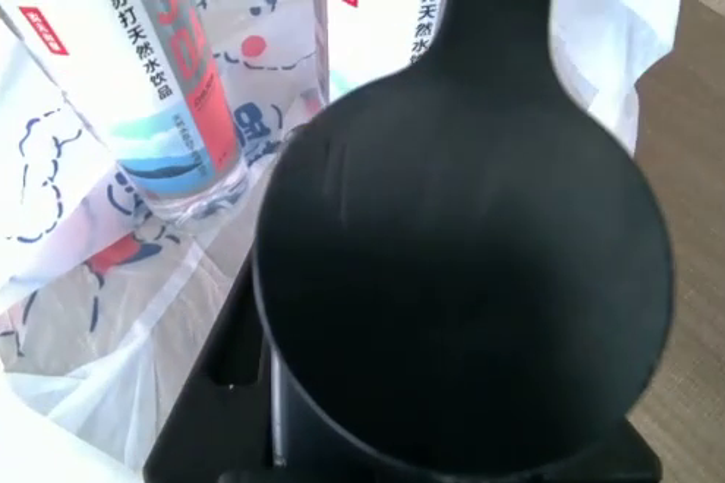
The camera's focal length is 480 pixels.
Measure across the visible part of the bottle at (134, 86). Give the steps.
Physical size ~ 5.6 cm
Edge pixels: (85, 124), (204, 34)
Size in the image = sqrt((204 - 85)**2 + (124 - 34)**2) = 149 px
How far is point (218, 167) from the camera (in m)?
0.222
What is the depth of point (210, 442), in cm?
7.2
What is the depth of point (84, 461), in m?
0.212
